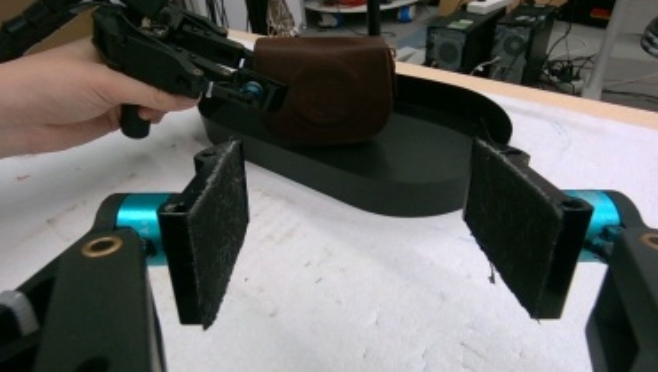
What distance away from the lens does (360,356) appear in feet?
0.61

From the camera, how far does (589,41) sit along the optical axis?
2.09m

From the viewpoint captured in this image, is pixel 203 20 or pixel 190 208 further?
pixel 203 20

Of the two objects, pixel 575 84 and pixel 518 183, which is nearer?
pixel 518 183

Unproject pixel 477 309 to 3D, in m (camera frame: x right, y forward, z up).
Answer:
(0.078, 0.201, -0.065)

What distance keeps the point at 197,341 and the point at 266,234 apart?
8.2 centimetres

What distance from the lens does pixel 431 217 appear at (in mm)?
259

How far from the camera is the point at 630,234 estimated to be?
7.2 cm

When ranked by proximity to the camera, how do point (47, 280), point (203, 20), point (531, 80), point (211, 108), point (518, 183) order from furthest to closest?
point (531, 80) > point (211, 108) > point (203, 20) > point (518, 183) > point (47, 280)

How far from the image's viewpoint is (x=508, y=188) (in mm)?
94

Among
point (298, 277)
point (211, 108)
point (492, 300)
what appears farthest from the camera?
point (211, 108)

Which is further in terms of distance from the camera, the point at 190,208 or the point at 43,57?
the point at 43,57

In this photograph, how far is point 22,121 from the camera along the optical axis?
0.847ft

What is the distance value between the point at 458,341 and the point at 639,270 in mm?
140

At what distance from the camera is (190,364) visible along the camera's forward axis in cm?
19.2

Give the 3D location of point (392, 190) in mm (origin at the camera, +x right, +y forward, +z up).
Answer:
(41, 249, -3)

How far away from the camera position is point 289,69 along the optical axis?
0.948 ft

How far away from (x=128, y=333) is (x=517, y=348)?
0.604ft

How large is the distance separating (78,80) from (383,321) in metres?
0.25

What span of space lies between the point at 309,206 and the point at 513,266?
196mm

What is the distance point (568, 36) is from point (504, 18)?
3.019 ft

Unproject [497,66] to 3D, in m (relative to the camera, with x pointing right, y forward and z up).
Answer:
(0.691, 1.586, 0.491)

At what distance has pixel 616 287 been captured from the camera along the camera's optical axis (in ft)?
0.23
